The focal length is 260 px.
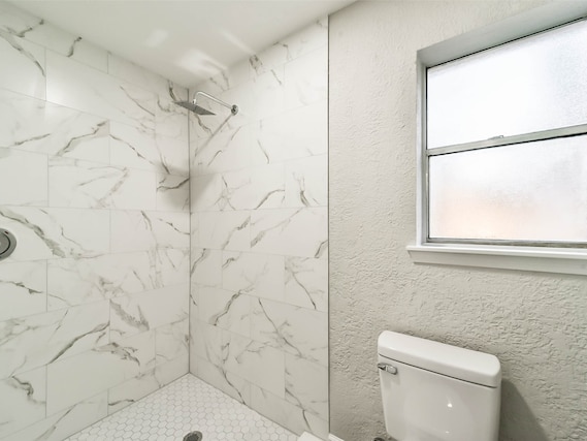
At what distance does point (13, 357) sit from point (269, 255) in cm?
132

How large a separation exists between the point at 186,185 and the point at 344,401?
1.74m

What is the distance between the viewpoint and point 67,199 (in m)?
1.38

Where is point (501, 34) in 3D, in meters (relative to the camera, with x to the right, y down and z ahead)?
(0.80, -0.72, 1.00)

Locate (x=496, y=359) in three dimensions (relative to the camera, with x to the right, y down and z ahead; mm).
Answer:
(711, 488, 910)

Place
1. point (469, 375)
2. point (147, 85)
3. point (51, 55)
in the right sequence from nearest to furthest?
point (469, 375) < point (51, 55) < point (147, 85)

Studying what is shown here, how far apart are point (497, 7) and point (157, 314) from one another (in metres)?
2.36

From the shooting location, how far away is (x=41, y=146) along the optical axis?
51.2 inches

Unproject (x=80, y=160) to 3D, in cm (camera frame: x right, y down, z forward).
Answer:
(-121, -34, 143)

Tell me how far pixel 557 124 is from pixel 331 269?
104cm

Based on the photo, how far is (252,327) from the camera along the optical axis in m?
1.59

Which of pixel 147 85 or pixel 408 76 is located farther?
pixel 147 85

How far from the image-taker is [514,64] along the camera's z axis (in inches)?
40.9

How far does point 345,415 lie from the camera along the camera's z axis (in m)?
1.26

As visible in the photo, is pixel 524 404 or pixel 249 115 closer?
pixel 524 404

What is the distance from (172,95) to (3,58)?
2.83ft

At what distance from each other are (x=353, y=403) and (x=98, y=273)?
1572mm

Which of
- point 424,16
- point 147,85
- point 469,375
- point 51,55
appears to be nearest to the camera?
point 469,375

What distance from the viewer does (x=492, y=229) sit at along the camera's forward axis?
1.08 metres

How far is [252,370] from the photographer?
5.23 ft

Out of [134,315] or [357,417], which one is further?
[134,315]

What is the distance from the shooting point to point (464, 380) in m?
0.89

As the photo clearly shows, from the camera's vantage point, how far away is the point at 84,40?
147 centimetres
